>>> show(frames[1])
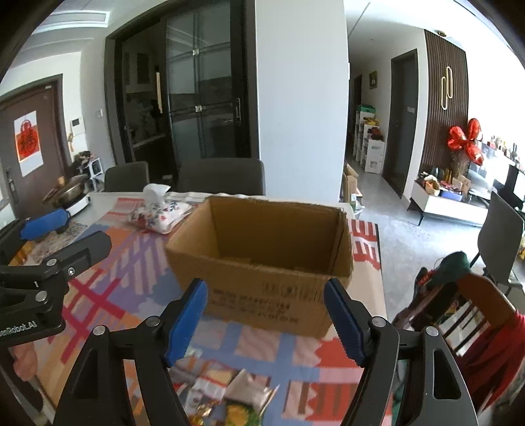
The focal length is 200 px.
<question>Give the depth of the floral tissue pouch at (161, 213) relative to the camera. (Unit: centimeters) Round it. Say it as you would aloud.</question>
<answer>fifty centimetres</answer>
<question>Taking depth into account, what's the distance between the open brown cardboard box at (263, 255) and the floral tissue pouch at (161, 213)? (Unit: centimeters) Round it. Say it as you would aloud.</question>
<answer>thirty-two centimetres</answer>
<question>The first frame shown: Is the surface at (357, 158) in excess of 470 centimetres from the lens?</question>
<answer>no</answer>
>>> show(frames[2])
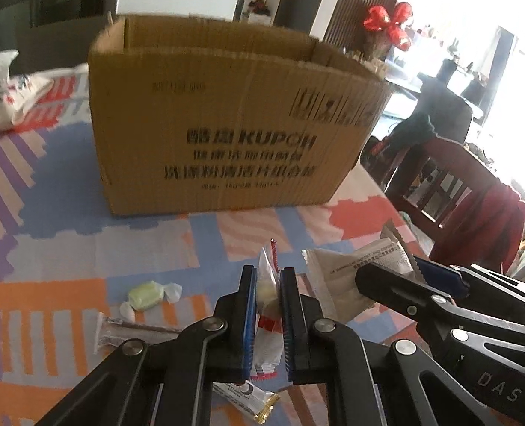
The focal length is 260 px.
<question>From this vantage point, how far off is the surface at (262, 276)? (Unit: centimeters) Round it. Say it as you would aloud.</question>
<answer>twelve centimetres</answer>
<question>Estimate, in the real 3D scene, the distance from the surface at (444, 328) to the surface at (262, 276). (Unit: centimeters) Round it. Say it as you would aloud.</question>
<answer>nine centimetres</answer>
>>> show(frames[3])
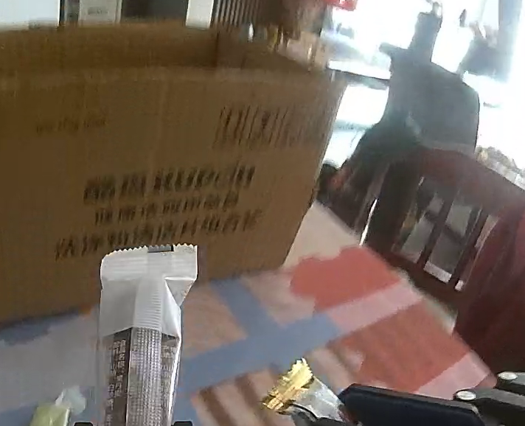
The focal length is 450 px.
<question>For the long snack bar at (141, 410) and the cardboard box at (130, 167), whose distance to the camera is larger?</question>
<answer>the cardboard box</answer>
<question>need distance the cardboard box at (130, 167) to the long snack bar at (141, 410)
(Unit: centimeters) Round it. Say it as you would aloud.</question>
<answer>fourteen centimetres</answer>
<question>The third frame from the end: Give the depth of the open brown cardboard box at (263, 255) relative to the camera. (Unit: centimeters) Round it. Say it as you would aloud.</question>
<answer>thirty-nine centimetres</answer>
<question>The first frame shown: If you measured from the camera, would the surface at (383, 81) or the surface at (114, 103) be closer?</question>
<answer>the surface at (114, 103)</answer>
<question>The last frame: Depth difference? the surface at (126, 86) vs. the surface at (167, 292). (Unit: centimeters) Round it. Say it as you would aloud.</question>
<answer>six centimetres</answer>
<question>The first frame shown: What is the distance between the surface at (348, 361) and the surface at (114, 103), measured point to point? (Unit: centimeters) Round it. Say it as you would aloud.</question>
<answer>two hundred forty-five centimetres</answer>
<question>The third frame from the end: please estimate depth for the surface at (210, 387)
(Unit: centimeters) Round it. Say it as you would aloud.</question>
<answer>nineteen centimetres</answer>
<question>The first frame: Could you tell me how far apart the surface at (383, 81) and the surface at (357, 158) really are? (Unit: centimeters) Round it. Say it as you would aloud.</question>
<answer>one hundred sixty-eight centimetres</answer>
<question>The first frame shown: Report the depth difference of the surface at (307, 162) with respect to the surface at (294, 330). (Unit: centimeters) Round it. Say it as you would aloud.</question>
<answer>one hundred eight centimetres</answer>
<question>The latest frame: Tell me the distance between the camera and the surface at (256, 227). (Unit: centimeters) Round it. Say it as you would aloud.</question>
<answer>thirty-one centimetres</answer>
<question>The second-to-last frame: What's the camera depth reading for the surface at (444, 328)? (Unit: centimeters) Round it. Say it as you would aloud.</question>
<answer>eight centimetres</answer>
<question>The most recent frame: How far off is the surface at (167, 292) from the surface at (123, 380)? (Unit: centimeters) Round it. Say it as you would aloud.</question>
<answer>four centimetres</answer>
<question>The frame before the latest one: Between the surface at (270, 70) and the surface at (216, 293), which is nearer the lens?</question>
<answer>the surface at (270, 70)</answer>
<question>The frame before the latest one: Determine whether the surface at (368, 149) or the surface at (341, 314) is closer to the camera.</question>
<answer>the surface at (341, 314)</answer>
